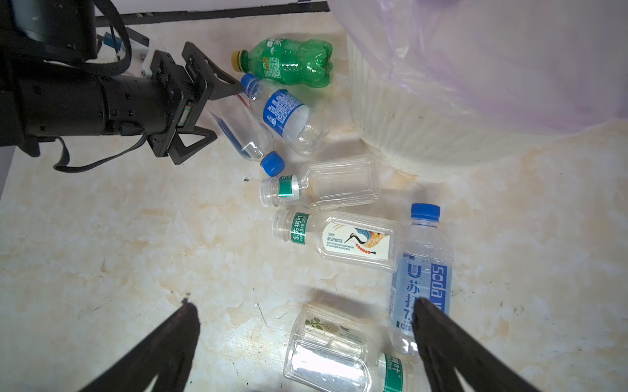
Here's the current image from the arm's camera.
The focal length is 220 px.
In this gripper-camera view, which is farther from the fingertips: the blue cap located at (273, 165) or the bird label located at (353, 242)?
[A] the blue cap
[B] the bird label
[A] the blue cap
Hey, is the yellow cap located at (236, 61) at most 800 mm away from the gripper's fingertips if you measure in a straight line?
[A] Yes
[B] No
[A] Yes
